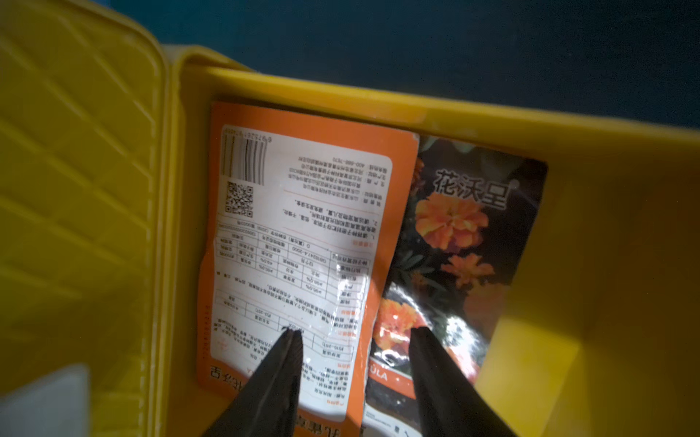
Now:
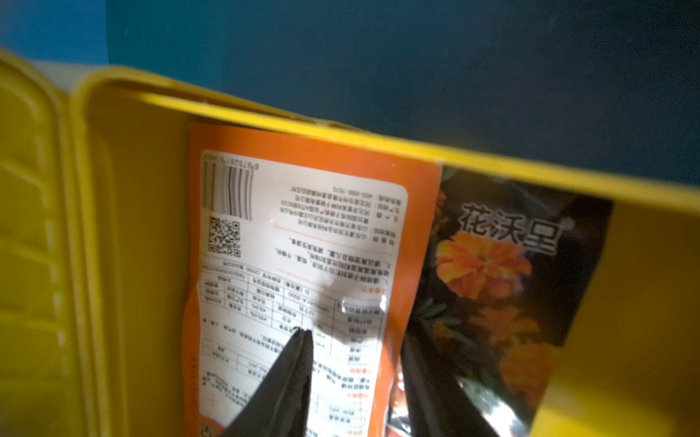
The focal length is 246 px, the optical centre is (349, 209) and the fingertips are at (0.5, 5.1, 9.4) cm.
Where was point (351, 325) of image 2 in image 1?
[344, 273]
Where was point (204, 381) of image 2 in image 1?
[216, 327]
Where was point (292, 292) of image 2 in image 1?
[295, 247]
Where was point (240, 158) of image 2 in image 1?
[256, 132]
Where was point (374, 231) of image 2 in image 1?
[365, 194]
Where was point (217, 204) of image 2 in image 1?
[235, 171]
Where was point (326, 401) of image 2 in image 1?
[320, 338]
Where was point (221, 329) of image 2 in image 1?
[233, 280]
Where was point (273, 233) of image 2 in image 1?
[281, 196]
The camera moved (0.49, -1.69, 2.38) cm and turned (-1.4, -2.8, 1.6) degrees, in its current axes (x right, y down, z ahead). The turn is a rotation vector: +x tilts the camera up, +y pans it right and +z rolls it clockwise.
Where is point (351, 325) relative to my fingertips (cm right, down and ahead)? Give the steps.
Match in image 1: (344, 273)
Lens distortion: small
Corrected for the turn = (344, 273) rotated by (1.4, 2.8, -1.6) degrees = (358, 267)
Shift in y = 267 - 325 = -58 px
Pixels from centre = 267 - 209 = 58 px
Depth = (focal length * move down - pixels from centre * move ahead) / shift = (246 * (-1.69) - 58 * 2.38) / (-58) = (-415.74 - 138.04) / (-58) = -553.78 / (-58) = 9.5 cm
Right of the camera ≈ 0.1 cm
Down from the camera ≈ 4.2 cm
From the fingertips = (right, down, depth) - fingertips = (0.1, 4.2, 9.5) - (0.5, 5.1, 9.4) = (-0.4, -0.9, 0.1) cm
Between the fingers? yes
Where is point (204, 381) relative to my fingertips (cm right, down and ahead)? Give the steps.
Match in image 1: (216, 327)
Lens distortion: small
Corrected for the turn = (216, 327) rotated by (1.4, 2.8, -1.6) degrees = (236, 320)
Shift in y = 320 - 381 = -61 px
Pixels from centre = 320 - 209 = 111 px
Depth = (focal length * move down - pixels from centre * move ahead) / shift = (246 * (-1.69) - 111 * 2.38) / (-61) = (-415.74 - 264.18) / (-61) = -679.92 / (-61) = 11.1 cm
Right of the camera ≈ -6.5 cm
Down from the camera ≈ 7.3 cm
From the fingertips = (right, down, depth) - fingertips = (-6.5, 7.3, 11.1) - (0.5, 5.1, 9.4) = (-7.0, 2.2, 1.7) cm
Between the fingers? no
